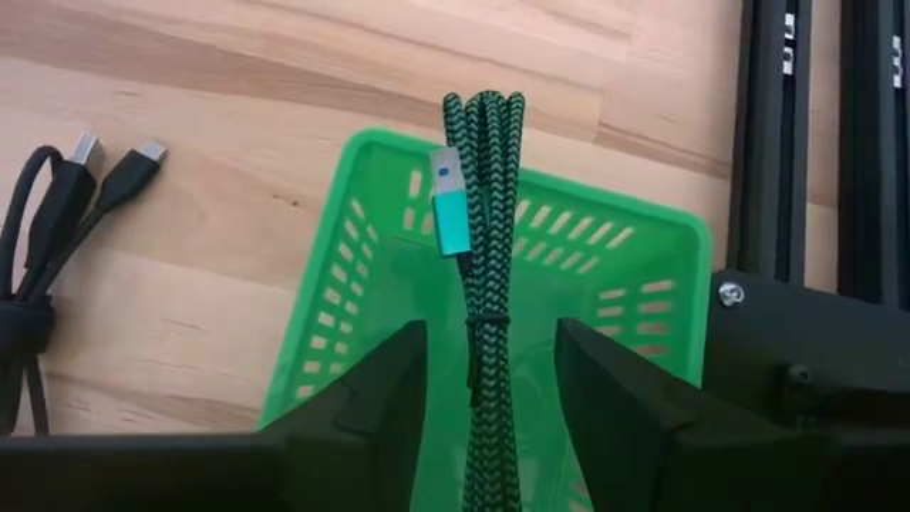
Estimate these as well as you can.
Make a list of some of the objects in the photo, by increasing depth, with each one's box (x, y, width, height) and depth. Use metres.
green braided usb cable: [444, 91, 81, 421], 0.109 m
black usb cable: [0, 135, 166, 300], 0.161 m
green plastic basket: [260, 129, 451, 383], 0.163 m
black metal rail: [727, 0, 85, 284], 0.197 m
black metal rail: [837, 0, 73, 310], 0.205 m

